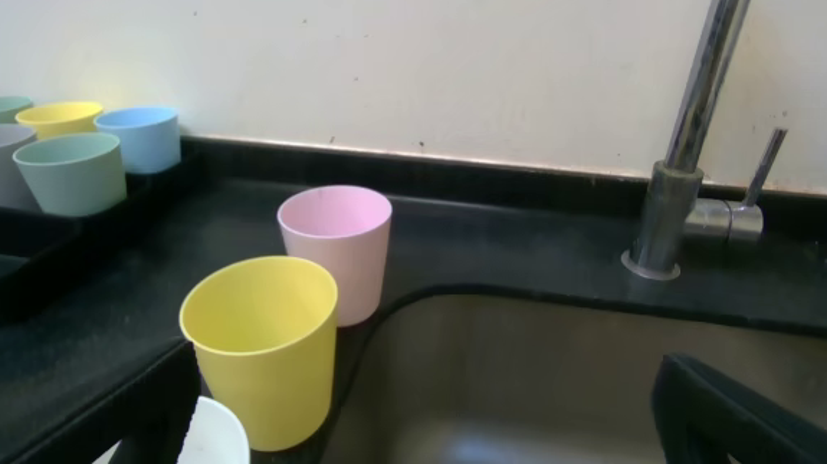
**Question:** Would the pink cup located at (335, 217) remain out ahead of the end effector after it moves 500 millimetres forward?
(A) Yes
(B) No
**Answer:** B

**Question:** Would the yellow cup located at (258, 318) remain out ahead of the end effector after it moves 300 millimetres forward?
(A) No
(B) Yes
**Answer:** A

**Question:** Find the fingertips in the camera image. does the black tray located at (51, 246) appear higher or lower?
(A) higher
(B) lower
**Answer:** A

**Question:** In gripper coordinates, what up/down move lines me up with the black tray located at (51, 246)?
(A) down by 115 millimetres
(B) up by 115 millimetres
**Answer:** A

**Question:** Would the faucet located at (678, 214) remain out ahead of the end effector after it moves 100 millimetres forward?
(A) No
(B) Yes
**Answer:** B

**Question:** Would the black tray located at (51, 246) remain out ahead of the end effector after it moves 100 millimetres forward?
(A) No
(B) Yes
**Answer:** B

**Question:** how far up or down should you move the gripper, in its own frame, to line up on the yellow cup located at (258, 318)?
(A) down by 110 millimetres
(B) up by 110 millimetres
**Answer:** A

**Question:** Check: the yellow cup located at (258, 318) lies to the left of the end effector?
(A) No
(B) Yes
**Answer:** B

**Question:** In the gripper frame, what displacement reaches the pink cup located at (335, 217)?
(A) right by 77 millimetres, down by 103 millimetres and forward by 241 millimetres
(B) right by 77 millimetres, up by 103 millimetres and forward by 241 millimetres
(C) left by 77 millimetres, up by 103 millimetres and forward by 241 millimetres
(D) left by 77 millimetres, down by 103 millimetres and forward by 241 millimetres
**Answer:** D

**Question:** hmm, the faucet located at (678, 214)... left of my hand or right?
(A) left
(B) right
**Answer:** B

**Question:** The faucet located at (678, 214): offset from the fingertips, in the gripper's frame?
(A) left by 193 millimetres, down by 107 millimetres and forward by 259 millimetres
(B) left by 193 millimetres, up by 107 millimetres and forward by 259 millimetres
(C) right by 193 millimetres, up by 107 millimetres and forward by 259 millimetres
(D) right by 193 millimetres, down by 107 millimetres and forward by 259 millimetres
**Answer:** D

